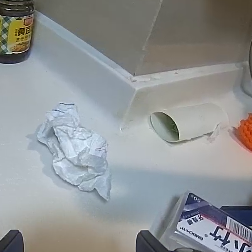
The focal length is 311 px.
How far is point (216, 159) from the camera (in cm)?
35.3
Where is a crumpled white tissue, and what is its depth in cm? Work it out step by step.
Position in the image: (77, 152)
Edge pixels: (46, 117), (110, 190)
Apparent size = sqrt((110 - 46)^2 + (190 - 117)^2) = 97 px
Real size: about 8.5 cm
Depth = focal length * real size / apparent size = 311 * 8.5 / 97 = 27.3 cm
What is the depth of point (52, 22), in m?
0.389
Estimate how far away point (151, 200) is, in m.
0.278
